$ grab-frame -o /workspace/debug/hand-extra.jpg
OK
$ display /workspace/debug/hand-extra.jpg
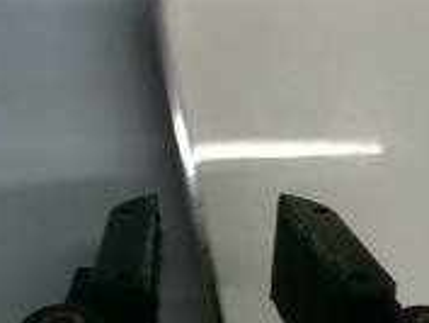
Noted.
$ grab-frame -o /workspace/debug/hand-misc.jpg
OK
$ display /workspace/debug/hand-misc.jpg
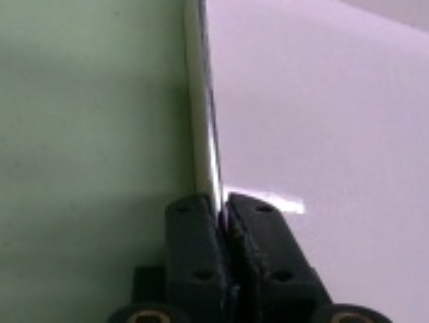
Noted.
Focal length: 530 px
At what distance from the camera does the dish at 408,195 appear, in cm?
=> 17 centimeters
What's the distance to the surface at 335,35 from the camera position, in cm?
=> 18 centimeters
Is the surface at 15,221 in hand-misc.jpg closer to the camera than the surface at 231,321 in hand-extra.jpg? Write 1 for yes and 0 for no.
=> 1
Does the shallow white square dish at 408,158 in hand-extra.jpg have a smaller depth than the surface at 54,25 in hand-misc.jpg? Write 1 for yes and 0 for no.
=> 0
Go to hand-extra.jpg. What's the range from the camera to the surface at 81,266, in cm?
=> 12 centimeters
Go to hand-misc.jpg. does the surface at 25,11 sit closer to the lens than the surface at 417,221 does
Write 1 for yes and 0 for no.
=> 1
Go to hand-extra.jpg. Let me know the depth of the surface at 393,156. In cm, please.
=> 16 centimeters
